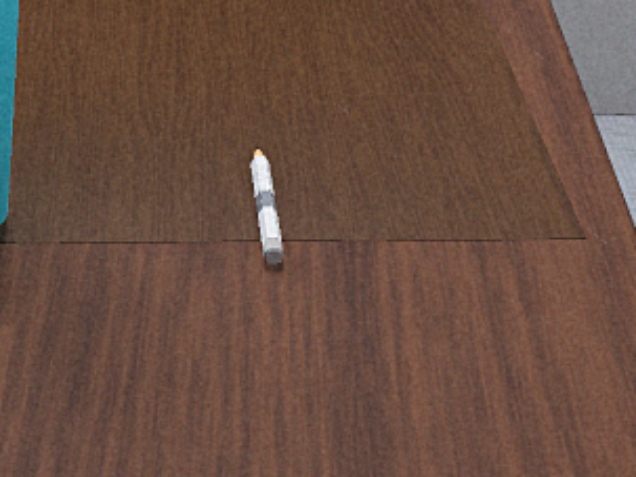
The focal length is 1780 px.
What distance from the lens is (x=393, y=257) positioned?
750 millimetres

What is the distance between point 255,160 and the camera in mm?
807

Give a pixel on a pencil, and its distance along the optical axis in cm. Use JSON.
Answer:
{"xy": [267, 209], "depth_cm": 76.6}

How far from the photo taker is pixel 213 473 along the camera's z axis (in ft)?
2.016

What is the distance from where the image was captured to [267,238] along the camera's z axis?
2.440ft

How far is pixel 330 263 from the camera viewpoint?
2.439 feet
